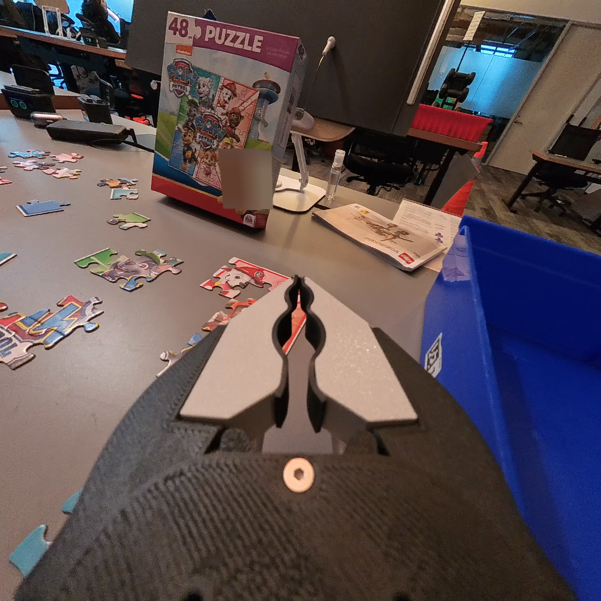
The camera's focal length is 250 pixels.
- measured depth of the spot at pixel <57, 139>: 51.3 centimeters
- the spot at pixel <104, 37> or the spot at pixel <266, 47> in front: the spot at pixel <266, 47>
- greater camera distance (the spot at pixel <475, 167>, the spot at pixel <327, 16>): the spot at pixel <475, 167>
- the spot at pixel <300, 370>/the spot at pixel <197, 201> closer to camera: the spot at pixel <300, 370>
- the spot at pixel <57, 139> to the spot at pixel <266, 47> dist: 51.0 centimeters
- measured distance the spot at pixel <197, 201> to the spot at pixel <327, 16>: 28.2 centimeters
